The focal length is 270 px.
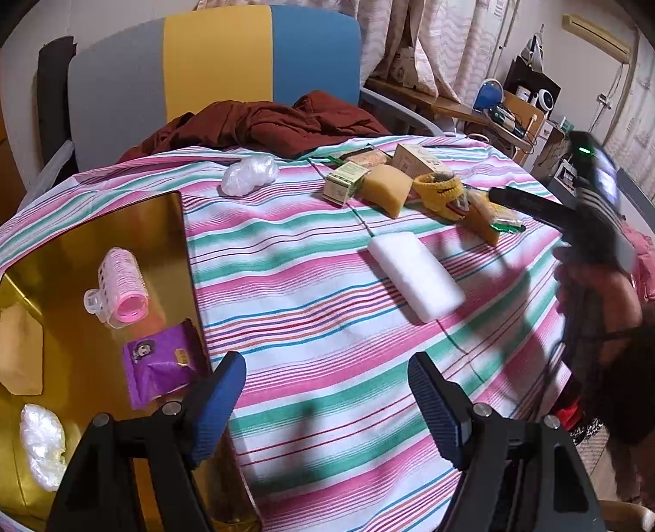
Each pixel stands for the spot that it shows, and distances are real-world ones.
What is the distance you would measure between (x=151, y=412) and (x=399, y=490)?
18.4 cm

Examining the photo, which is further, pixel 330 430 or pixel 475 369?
pixel 475 369

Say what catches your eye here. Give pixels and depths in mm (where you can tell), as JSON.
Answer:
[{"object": "yellow sponge", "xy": [17, 356]}, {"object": "white plastic wad", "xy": [41, 451]}, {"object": "pink hair roller", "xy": [121, 287], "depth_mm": 166}, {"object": "white foam block", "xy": [416, 276], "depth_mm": 230}, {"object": "purple packet", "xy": [158, 362], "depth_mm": 135}, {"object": "dark red cloth", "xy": [262, 123], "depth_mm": 362}]

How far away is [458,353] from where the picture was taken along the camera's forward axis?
0.671 feet

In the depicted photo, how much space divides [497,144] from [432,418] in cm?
224.0

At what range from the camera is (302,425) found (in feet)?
0.508

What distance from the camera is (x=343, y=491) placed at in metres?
0.126

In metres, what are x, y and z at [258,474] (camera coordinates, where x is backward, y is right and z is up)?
(-0.127, -0.044, -0.132)

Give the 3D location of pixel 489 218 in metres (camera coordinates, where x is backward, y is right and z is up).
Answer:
(-0.281, 0.199, 0.061)

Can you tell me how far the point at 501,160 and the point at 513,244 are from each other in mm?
473

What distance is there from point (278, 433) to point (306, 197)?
0.256 metres

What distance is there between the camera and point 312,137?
40.3 centimetres

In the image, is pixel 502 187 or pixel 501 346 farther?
pixel 502 187

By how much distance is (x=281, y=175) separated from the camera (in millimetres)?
345

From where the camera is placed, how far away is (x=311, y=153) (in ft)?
1.263

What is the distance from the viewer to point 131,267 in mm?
184

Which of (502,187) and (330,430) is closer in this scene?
(330,430)

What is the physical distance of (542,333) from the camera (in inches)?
9.18
